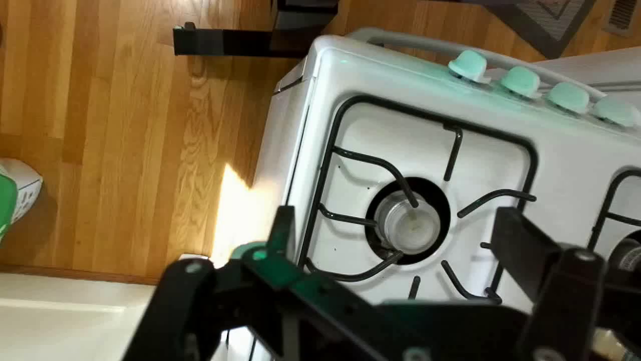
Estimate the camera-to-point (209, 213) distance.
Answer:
0.892 m
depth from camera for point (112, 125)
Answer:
0.814 m
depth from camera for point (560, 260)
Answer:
0.114 m
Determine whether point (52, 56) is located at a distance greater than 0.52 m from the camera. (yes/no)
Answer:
yes
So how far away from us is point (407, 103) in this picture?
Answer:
0.353 m
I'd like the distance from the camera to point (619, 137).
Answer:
0.403 m
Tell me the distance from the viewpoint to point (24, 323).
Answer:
0.684 m
